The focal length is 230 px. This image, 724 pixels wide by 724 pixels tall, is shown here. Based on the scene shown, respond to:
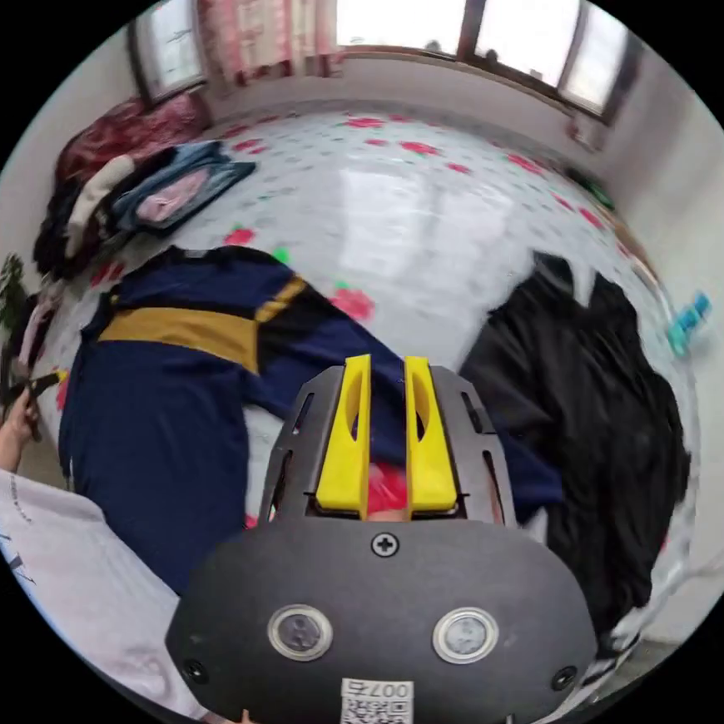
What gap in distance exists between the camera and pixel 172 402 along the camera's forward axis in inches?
11.99

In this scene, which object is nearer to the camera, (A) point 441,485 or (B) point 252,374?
(A) point 441,485

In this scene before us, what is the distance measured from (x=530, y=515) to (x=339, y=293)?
0.468m

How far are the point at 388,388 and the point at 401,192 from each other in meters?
0.504

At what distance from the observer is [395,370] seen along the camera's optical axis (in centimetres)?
31.8

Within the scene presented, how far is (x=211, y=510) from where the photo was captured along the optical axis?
252mm

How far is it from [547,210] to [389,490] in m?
0.912

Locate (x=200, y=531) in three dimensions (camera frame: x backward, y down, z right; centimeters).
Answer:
(-23.7, 24.3, -24.1)

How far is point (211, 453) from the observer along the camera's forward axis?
27.9 centimetres

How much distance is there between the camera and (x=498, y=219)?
1.535 ft

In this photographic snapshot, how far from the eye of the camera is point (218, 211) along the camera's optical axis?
48.9 centimetres

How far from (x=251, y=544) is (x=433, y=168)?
860mm

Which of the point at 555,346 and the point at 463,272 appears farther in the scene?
the point at 463,272

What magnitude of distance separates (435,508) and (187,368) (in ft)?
1.351

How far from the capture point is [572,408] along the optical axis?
0.869ft

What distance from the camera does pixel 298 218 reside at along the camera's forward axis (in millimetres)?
457

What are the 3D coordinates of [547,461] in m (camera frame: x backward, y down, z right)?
(-0.246, 0.141, 0.262)

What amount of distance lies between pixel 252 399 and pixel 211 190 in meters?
0.642

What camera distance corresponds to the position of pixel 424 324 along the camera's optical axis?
358 mm

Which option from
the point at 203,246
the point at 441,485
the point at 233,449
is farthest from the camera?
the point at 203,246

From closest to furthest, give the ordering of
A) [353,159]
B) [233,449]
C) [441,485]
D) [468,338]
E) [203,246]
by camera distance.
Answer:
[441,485] → [233,449] → [468,338] → [203,246] → [353,159]

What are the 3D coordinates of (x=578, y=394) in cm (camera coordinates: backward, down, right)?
(-27.5, 5.1, 35.3)

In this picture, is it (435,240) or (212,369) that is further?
(435,240)
